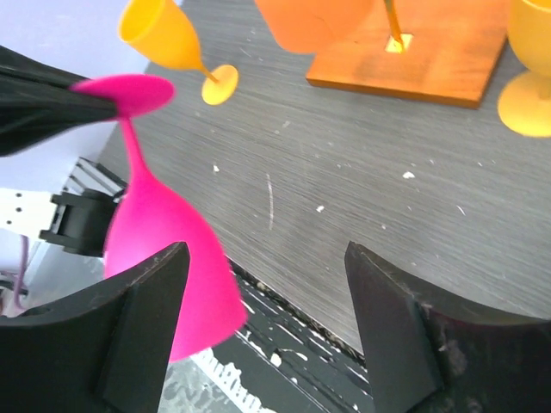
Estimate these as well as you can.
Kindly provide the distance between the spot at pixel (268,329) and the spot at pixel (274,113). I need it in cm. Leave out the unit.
29.6
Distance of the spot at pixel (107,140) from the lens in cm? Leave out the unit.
75.7
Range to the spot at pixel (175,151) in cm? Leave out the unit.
57.9
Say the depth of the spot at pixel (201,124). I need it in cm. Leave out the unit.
56.3
